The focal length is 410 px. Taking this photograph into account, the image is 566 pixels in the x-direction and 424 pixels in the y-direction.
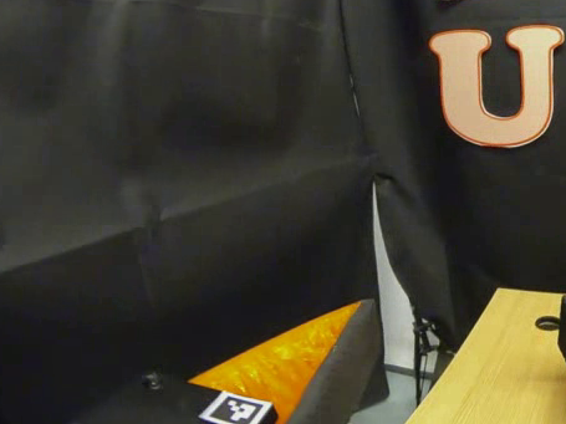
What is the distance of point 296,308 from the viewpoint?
83.6cm

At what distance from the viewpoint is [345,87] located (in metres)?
0.943

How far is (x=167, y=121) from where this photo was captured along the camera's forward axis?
597 millimetres

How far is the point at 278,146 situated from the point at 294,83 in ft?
0.524

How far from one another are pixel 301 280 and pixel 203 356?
297 millimetres

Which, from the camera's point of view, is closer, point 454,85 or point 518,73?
point 518,73

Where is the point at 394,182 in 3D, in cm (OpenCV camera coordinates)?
(28.9, -8.7, 99.9)

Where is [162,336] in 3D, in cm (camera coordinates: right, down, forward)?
(-21.3, 22.4, 59.9)

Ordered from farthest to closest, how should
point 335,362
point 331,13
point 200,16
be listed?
1. point 331,13
2. point 200,16
3. point 335,362

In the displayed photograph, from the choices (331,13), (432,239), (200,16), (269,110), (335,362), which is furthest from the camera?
(432,239)

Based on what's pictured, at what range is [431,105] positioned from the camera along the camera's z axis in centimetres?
86.2

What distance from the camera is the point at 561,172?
2.205 ft

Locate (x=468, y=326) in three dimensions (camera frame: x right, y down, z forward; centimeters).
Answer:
(53.1, 42.6, 110.5)

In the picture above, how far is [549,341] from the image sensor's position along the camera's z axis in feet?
1.931

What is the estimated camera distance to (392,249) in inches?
42.53

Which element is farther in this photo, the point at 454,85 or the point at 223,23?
the point at 454,85

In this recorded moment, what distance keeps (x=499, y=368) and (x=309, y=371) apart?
615mm

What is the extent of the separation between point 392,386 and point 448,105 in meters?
1.177

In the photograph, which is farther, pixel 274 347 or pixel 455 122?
pixel 455 122

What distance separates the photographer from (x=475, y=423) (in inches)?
18.12

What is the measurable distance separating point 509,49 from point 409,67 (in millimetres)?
266

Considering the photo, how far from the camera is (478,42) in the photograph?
27.67 inches

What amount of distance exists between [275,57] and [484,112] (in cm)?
47.4
